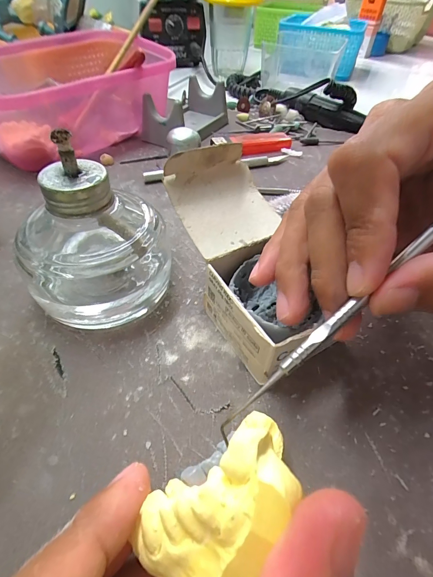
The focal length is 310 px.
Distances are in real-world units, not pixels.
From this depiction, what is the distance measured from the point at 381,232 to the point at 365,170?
19mm

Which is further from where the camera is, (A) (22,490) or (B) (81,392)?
(B) (81,392)

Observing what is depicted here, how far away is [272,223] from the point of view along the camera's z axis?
6.54 inches

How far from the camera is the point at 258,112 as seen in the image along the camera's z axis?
371mm

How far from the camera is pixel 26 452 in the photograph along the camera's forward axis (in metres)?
0.121

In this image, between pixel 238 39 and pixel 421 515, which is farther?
pixel 238 39

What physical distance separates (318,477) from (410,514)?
33 millimetres

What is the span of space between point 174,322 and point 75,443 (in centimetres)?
7.0

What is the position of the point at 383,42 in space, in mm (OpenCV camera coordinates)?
(335, -495, 622)

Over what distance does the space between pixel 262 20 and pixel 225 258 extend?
69.2cm

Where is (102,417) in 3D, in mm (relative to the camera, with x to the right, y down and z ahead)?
(-49, 55, 132)

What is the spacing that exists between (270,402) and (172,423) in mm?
44

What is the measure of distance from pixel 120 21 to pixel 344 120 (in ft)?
1.882

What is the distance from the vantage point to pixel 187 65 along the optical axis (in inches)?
20.89

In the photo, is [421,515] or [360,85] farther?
[360,85]

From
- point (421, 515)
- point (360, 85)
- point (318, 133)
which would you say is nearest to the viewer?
point (421, 515)

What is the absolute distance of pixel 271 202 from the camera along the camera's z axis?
0.741 feet

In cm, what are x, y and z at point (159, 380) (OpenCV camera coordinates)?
(-2.7, 4.3, 14.4)

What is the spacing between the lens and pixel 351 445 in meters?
0.128

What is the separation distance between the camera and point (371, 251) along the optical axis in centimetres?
9.8

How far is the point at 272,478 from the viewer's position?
6.1cm

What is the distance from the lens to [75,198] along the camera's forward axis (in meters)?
0.129

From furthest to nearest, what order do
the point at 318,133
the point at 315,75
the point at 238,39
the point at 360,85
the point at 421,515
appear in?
the point at 360,85, the point at 238,39, the point at 315,75, the point at 318,133, the point at 421,515
